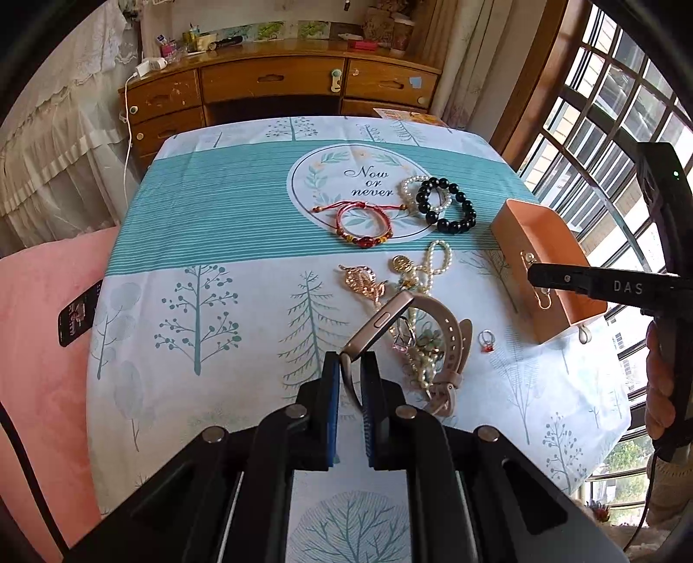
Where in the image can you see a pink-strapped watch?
[438, 342]

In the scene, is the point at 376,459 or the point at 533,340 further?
the point at 533,340

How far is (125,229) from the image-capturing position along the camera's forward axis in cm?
24.3

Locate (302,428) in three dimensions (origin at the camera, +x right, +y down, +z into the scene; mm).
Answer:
(-14, 43, 76)

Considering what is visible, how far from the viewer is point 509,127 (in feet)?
2.034

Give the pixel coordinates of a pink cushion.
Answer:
[39,347]

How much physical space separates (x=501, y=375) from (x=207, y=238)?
323mm

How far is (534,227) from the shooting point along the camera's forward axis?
0.323 meters

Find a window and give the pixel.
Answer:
(607, 152)

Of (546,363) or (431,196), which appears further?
(431,196)

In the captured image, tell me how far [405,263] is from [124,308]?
0.289 metres

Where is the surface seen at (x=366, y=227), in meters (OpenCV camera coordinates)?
(0.023, -0.071, 0.279)

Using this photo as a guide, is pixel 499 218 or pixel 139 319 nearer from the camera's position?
pixel 139 319

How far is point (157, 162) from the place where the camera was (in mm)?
315

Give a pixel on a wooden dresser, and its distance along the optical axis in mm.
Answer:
[277,87], 680 mm

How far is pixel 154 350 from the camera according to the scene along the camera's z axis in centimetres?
18.6

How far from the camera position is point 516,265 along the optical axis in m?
0.267

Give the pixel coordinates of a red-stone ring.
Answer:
[486,340]

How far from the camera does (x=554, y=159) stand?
0.556 m

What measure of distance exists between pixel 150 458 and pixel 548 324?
1.293 ft

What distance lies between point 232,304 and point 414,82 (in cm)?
96.5

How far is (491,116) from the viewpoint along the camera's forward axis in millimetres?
680
